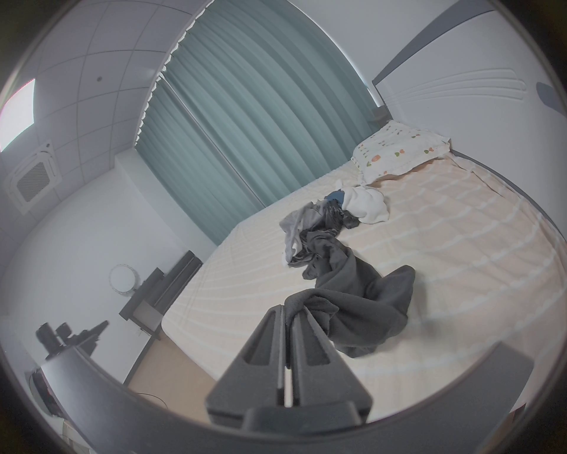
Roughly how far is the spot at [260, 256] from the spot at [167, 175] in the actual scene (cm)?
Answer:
approx 267 cm
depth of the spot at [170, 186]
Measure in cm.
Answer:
Roughly 243 cm.
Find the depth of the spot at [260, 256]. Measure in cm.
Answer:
About 81 cm.
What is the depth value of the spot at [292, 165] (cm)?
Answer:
Close to 166 cm.
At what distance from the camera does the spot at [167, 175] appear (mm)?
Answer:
2280 mm or so.
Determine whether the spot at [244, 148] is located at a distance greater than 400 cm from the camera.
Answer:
No.
